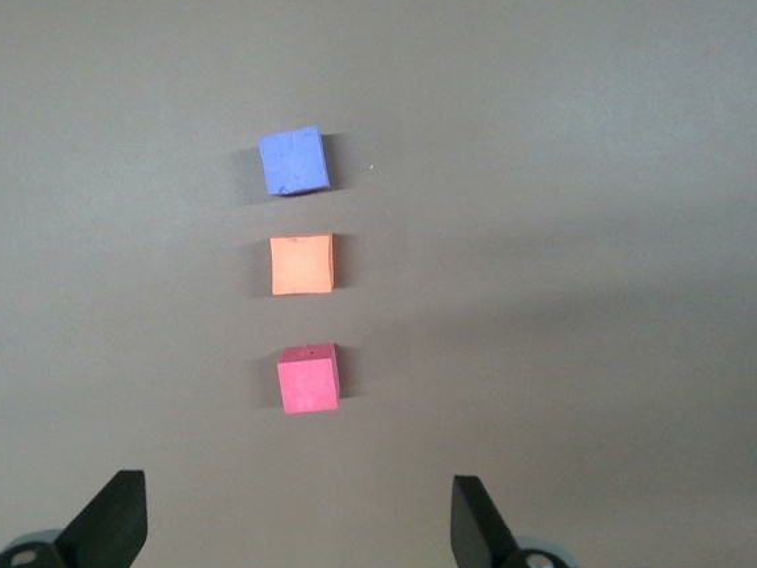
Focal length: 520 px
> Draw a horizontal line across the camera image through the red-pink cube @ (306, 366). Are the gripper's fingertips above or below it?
below
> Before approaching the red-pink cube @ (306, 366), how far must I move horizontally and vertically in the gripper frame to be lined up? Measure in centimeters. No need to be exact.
left 2 cm, down 4 cm
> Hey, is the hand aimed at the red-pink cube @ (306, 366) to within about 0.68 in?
no
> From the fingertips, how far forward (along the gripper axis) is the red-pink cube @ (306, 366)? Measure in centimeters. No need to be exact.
40 cm
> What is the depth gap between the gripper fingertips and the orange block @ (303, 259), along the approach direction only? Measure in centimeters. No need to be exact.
39 cm
